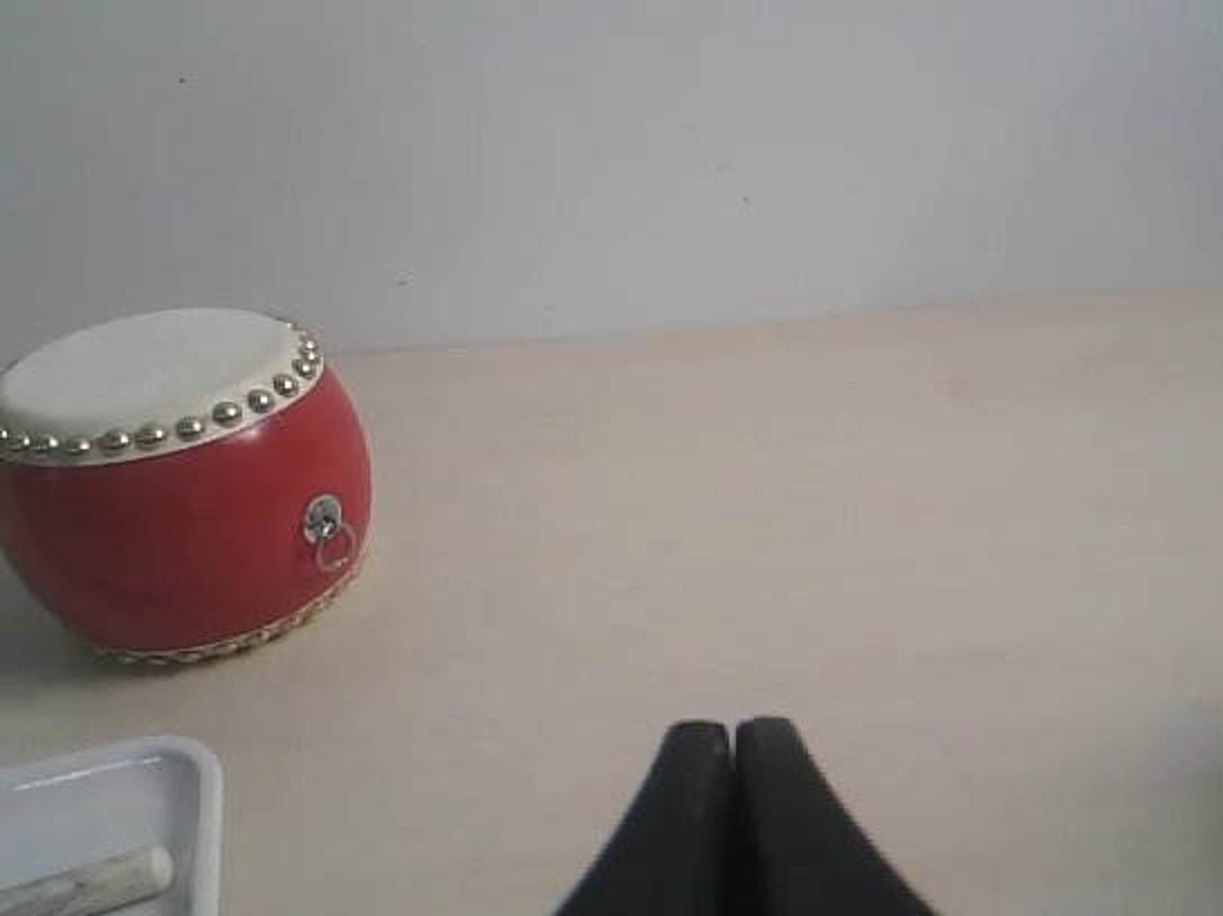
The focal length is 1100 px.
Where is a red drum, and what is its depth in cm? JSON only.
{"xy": [187, 459], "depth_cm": 38.0}
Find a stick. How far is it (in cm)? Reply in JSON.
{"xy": [106, 885], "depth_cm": 32.9}
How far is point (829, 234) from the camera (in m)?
0.653
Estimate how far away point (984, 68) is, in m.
0.605
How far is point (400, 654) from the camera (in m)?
0.417
